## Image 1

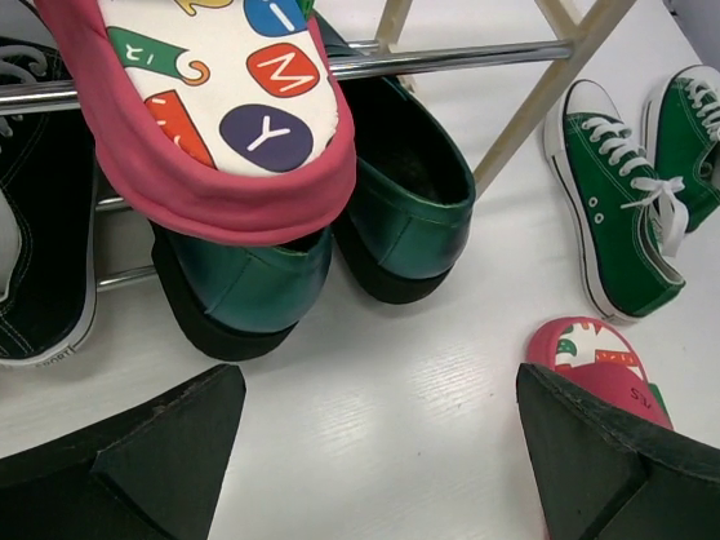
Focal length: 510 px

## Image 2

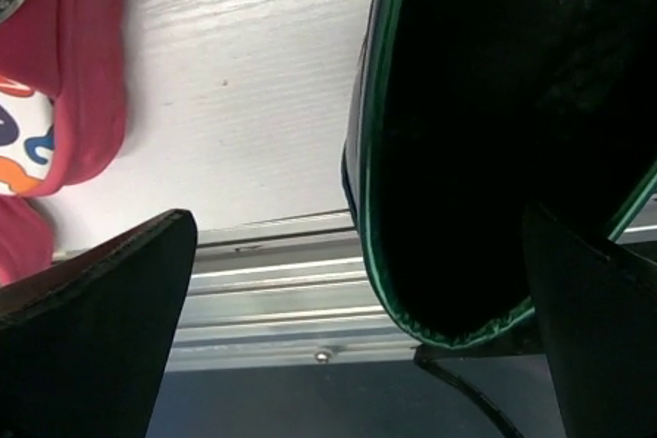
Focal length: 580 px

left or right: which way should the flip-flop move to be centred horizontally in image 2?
right
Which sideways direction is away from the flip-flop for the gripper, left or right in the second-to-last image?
left
